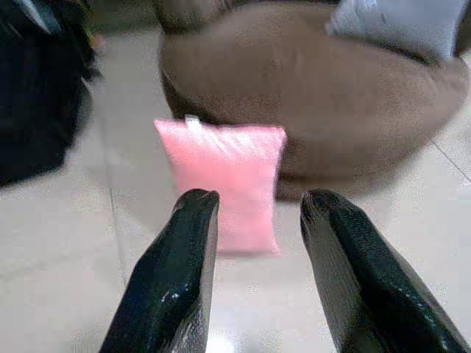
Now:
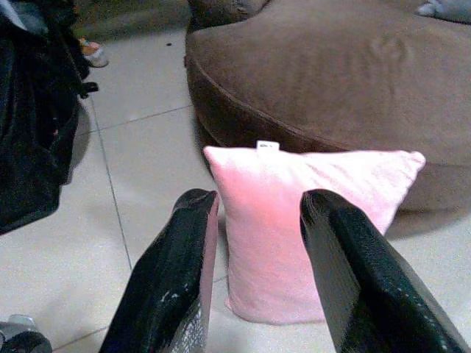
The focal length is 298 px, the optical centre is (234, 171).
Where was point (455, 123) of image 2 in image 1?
[318, 113]
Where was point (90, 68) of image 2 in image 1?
[95, 57]
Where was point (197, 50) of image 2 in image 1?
[162, 52]
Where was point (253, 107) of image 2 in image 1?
[190, 96]
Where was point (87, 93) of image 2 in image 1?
[92, 78]
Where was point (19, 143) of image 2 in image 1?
[36, 115]
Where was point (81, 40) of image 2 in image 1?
[89, 34]
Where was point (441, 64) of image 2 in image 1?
[321, 71]
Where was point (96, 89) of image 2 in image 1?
[99, 74]
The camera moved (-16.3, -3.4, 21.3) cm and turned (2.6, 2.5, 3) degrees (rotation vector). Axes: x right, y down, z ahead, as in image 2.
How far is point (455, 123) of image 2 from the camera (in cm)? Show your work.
Same point in image 1: (318, 113)
Lens distortion: small
Corrected for the turn = (318, 113) rotated by (-2.6, -2.5, -3) degrees = (301, 124)
Parallax in x = 301 - 455 = -154 px
Pixels from centre = 301 - 234 = 67 px
Depth = (focal length · move right - pixels from centre · move ahead) / parallax = (298 · (-16.3) - 67 · 21.3) / (-154) = (-4857.4 - 1427.1) / (-154) = -6284.5 / (-154) = 40.8 cm
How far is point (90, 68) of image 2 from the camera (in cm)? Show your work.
Same point in image 1: (95, 57)
Lens distortion: small
Corrected for the turn = (95, 57) rotated by (-2.6, -2.5, -3) degrees = (76, 78)
Parallax in x = 76 - 90 = -14 px
Pixels from centre = 76 - 234 = -158 px
Depth = (focal length · move right - pixels from centre · move ahead) / parallax = (298 · (-16.3) - (-158) · 21.3) / (-14) = (-4857.4 - (-3365.4)) / (-14) = -1492 / (-14) = 106.6 cm
